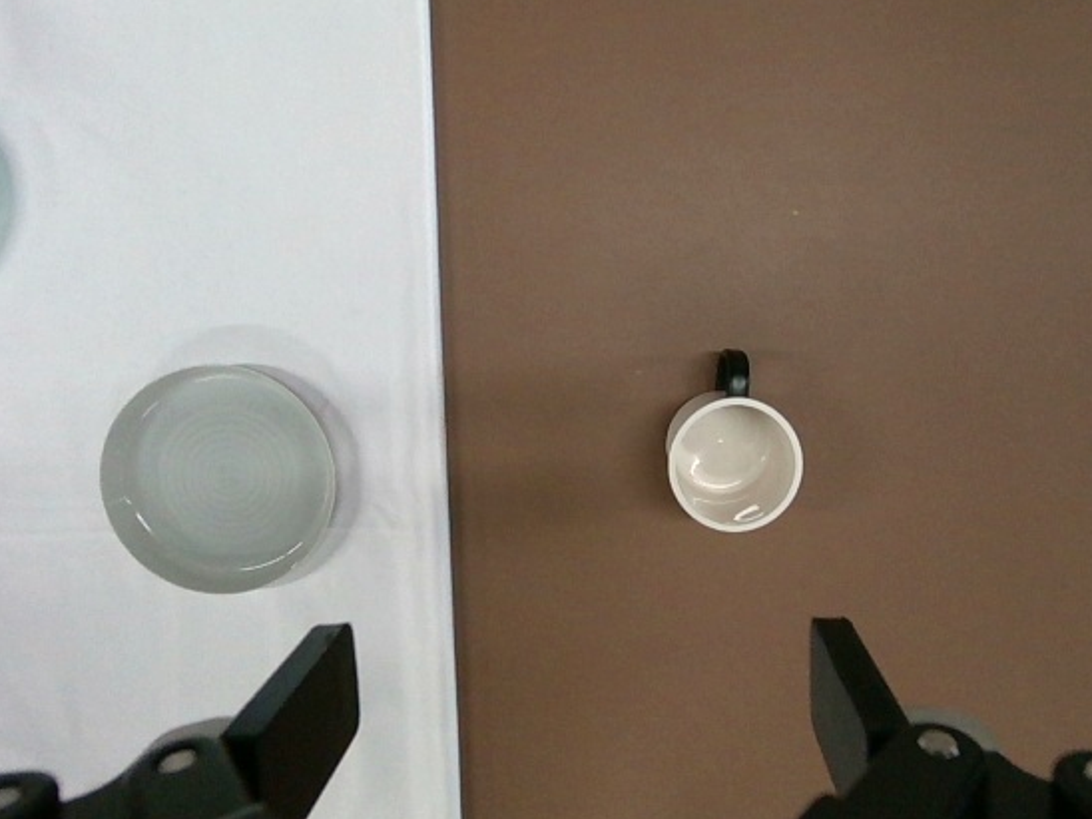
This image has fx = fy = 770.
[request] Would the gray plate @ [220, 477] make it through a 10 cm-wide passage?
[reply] No
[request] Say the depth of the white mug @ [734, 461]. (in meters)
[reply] 0.617 m
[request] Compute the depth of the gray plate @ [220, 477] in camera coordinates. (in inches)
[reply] 24.3 in
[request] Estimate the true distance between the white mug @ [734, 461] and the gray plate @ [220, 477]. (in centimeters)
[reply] 41.4 cm
